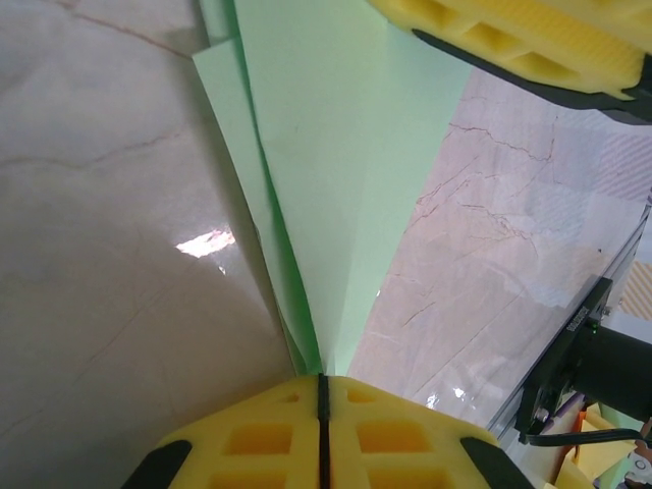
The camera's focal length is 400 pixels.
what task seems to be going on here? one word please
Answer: folding
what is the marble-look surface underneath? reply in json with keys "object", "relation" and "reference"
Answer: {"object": "marble-look surface", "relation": "under", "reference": "green folded paper"}
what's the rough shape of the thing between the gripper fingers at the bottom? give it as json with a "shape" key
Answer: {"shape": "a wedge that narrows to a point"}
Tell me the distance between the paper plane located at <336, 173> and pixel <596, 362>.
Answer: 0.348 meters
